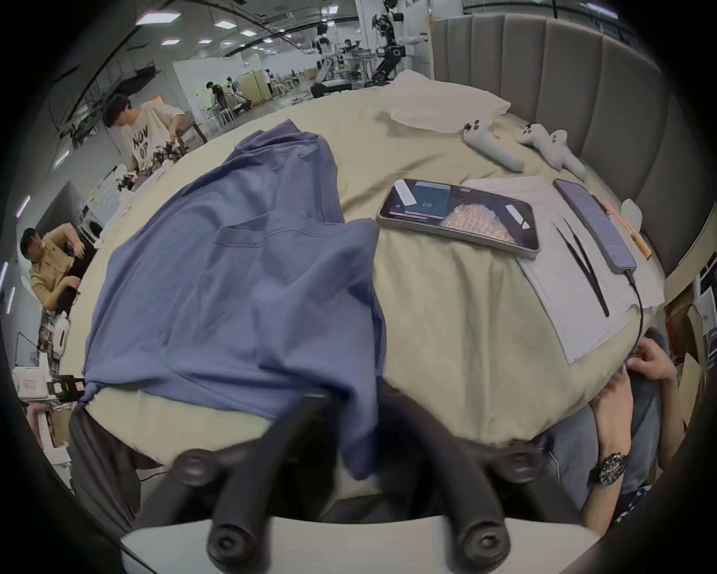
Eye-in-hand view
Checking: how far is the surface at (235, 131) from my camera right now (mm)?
approx. 603 millimetres
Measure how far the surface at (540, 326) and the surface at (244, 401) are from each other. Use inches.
approx. 8.2 inches
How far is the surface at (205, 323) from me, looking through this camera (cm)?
approx. 15.0 centimetres
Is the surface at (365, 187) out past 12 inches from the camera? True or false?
false
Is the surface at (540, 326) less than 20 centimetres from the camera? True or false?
true
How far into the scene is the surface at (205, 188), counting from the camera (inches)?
approx. 12.5 inches
